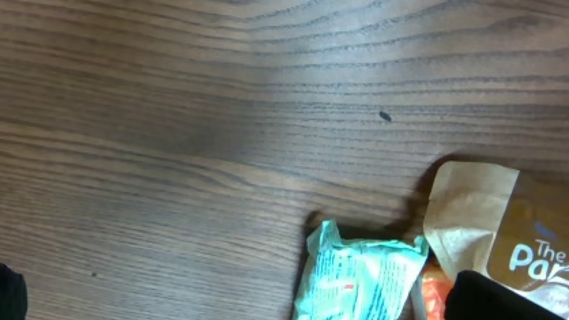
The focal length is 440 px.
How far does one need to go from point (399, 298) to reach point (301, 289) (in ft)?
0.196

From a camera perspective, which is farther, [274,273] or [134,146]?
[274,273]

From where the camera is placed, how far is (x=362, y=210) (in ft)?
0.983

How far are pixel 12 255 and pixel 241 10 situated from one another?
0.223 m

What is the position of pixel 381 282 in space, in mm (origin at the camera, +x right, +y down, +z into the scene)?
(57, 74, 280)

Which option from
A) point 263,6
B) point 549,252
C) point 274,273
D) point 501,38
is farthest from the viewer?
point 274,273

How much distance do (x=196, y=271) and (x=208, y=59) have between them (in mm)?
143

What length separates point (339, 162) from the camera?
289 millimetres

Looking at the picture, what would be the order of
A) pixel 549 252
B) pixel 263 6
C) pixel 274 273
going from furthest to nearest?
pixel 274 273 > pixel 263 6 > pixel 549 252

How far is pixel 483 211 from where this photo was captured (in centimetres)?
26.5

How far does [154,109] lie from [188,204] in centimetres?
6.6

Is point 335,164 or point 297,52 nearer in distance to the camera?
point 297,52

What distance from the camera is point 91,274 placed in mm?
294

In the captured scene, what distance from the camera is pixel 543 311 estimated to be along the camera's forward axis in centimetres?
8.1

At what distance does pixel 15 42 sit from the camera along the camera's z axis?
24.5 centimetres

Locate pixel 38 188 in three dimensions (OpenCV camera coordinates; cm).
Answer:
(-16.0, 1.9, 27.3)

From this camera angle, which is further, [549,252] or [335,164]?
[335,164]

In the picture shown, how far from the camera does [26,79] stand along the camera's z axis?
252 mm

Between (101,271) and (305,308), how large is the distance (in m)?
0.139

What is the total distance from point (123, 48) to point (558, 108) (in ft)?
0.890

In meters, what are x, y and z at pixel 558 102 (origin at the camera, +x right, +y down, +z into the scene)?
(0.169, -0.036, 0.292)

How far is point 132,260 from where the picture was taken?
11.57 inches

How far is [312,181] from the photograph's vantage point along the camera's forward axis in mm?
290
